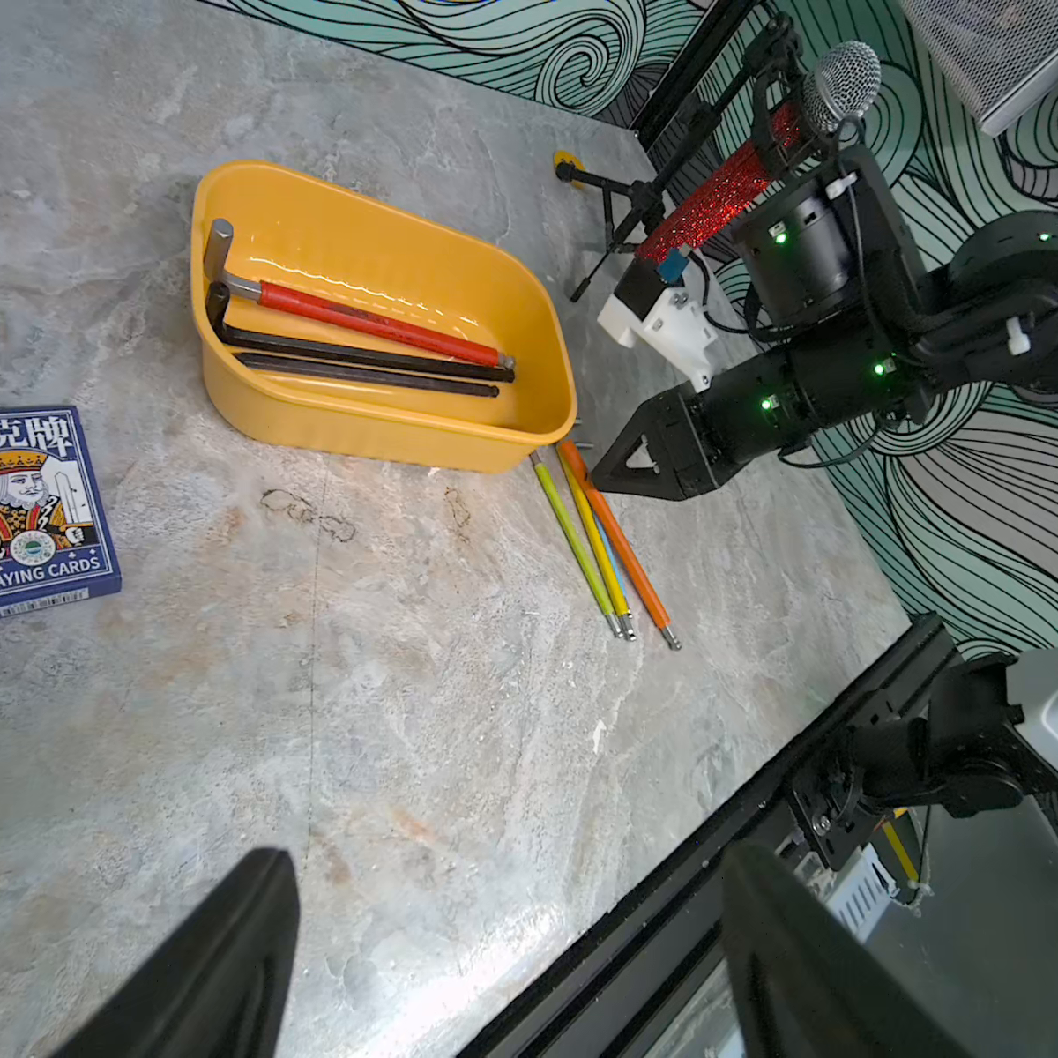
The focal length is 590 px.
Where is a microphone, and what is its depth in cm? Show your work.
Position in the image: (839, 90)
Edges: (814, 68), (868, 108)
Apparent size = √((868 − 814)² + (108 − 68)²) = 67 px
Physical size ≈ 4.7 cm
Depth = focal length × physical size ÷ apparent size = 590 × 4.7 ÷ 67 = 41.4 cm
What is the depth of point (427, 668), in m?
0.35
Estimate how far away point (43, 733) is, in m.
0.25
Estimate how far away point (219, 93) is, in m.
0.45
